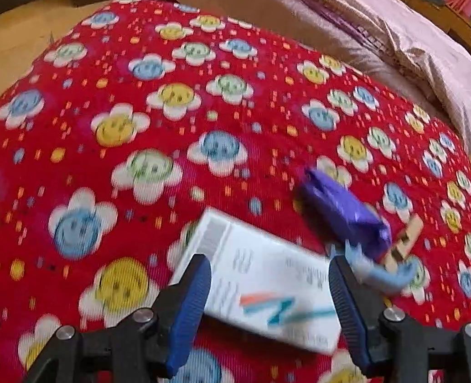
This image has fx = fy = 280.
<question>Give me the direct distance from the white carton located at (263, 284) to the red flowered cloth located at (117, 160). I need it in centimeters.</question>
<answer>11.3 centimetres</answer>
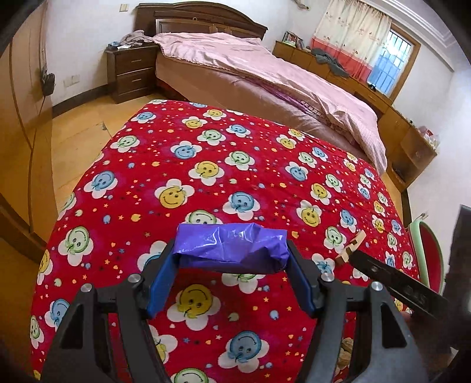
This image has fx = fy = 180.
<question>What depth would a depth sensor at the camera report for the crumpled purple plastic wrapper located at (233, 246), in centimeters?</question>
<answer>10.4 centimetres</answer>
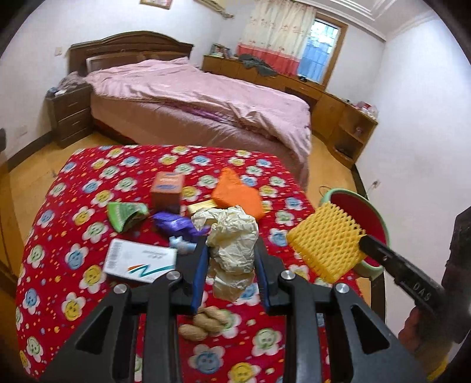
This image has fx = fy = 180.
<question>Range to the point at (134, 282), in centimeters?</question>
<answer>17.6 centimetres</answer>
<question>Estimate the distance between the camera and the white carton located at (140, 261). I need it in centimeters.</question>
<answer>18.5 centimetres</answer>
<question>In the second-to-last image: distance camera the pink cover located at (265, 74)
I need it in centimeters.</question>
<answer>86.3 centimetres</answer>
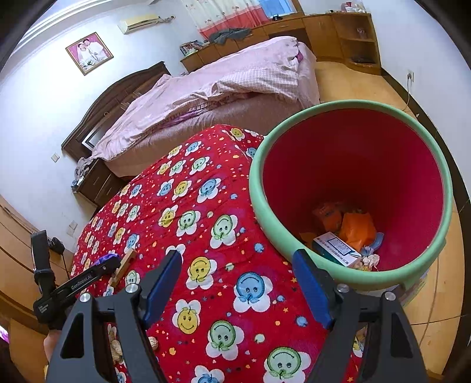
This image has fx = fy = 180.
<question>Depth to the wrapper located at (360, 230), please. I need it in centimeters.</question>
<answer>28.4 centimetres</answer>
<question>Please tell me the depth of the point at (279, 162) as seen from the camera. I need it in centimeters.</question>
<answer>22.8 centimetres</answer>
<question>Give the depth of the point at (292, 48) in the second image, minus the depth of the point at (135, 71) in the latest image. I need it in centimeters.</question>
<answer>50.5 centimetres</answer>
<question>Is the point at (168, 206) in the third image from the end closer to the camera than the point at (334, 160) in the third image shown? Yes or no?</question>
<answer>Yes</answer>
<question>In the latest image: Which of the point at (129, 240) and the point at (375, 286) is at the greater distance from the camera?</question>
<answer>The point at (129, 240)</answer>
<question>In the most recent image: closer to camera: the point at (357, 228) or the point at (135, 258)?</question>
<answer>The point at (135, 258)</answer>
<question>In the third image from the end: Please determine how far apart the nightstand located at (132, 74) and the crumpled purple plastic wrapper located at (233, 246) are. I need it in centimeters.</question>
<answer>171.7 centimetres</answer>
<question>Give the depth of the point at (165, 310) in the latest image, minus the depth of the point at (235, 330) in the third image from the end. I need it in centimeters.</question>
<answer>5.0 centimetres</answer>
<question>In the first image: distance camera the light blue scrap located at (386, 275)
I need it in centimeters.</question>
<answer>14.9 centimetres</answer>
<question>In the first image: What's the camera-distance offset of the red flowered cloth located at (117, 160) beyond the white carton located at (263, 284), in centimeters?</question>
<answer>3.4 centimetres</answer>
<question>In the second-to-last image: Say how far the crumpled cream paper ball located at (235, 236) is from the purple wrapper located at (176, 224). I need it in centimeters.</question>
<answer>14.9 centimetres</answer>
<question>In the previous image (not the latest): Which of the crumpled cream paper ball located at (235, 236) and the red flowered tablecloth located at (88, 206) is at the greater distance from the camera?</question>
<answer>The red flowered tablecloth</answer>
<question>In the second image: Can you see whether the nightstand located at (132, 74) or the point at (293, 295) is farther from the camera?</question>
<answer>The nightstand located at (132, 74)</answer>
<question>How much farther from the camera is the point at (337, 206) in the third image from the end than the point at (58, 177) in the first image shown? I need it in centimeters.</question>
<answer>8.6 centimetres</answer>
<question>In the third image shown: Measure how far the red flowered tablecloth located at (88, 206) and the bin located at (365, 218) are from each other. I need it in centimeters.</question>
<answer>65.9 centimetres</answer>
